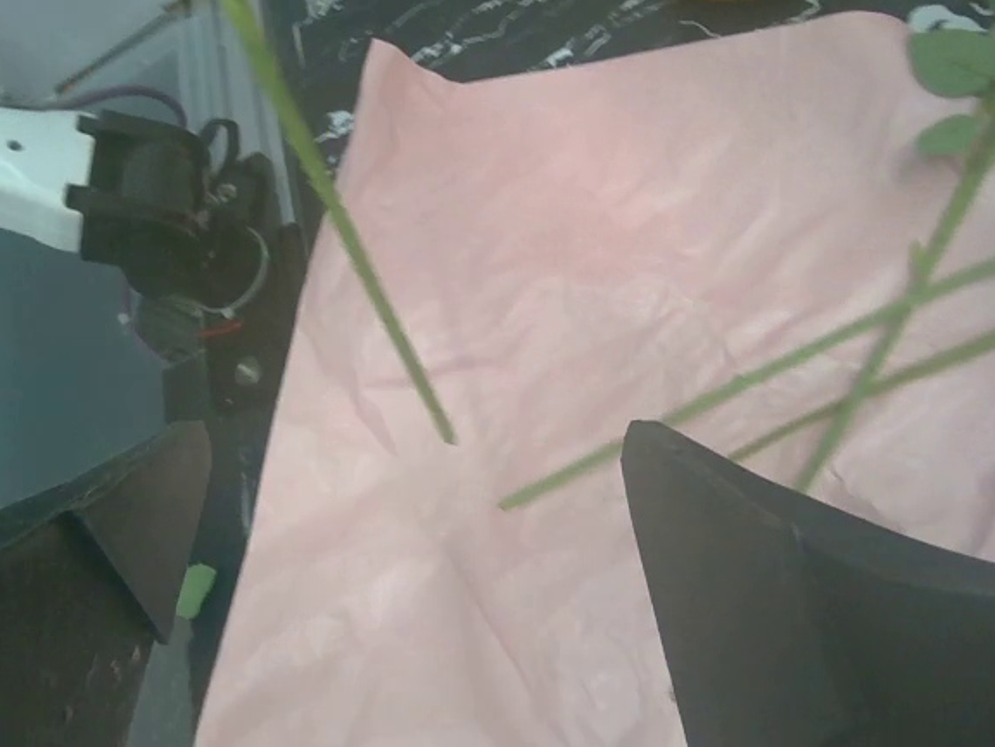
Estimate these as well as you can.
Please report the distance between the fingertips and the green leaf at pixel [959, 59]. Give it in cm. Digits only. 36.0
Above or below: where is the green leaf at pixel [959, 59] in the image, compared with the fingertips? above
